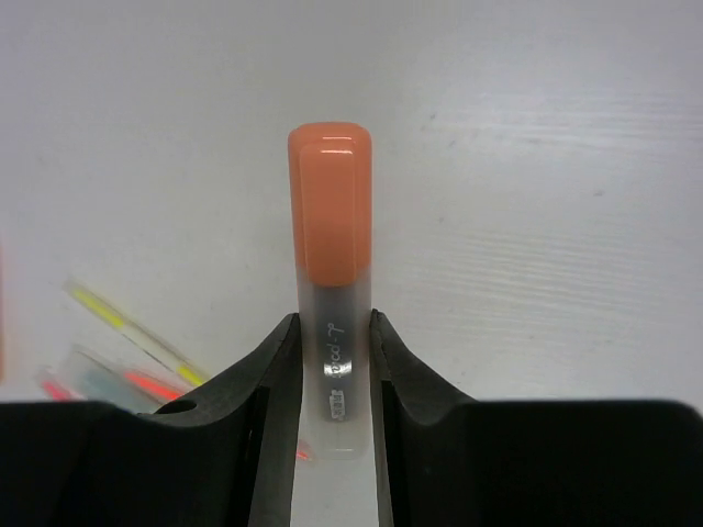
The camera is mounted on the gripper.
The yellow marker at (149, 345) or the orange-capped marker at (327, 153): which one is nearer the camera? The orange-capped marker.
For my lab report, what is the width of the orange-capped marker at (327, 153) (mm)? 22 millimetres.
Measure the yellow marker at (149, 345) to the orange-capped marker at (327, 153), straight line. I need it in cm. 24.3 centimetres.
